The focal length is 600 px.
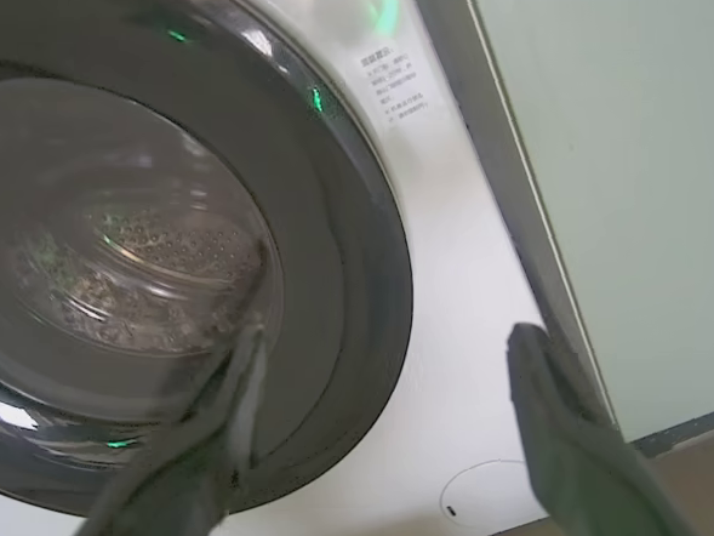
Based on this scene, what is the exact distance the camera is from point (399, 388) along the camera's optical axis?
53.3 cm

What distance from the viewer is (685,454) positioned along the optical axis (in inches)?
25.59

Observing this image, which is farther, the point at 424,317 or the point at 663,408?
the point at 663,408

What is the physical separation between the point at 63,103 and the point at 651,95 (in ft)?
1.37

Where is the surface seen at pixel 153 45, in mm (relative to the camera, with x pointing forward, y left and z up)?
(364, 125, 136)

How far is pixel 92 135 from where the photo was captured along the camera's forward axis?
0.42 metres

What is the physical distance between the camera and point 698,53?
0.41m

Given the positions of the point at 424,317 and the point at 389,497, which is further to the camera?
the point at 389,497

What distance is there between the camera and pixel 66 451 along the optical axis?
1.770 feet

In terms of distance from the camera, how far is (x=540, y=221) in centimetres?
47.1

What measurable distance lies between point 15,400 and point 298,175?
1.107 ft

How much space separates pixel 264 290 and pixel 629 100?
312mm

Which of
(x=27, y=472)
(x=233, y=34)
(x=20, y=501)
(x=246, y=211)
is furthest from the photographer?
(x=20, y=501)

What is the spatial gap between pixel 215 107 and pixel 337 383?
23.2 centimetres

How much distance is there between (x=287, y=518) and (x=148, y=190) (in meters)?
0.37

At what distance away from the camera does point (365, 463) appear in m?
0.58

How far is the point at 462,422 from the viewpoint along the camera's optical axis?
557 millimetres

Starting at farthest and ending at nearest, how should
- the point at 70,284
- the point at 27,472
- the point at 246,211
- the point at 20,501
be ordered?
the point at 20,501 > the point at 27,472 > the point at 70,284 > the point at 246,211

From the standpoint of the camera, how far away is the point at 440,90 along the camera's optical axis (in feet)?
1.31

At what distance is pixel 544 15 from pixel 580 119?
0.08 m

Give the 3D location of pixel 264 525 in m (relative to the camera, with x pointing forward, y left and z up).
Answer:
(0.624, 0.094, -0.264)

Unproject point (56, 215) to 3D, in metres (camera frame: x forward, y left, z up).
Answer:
(0.457, 0.228, 0.040)
